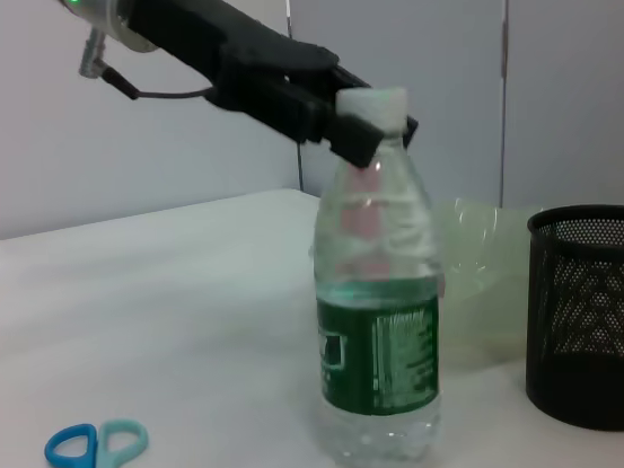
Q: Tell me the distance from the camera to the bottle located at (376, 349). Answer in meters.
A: 0.312m
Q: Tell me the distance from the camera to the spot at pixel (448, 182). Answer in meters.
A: 0.676m
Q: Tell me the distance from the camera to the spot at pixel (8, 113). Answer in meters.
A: 0.780m
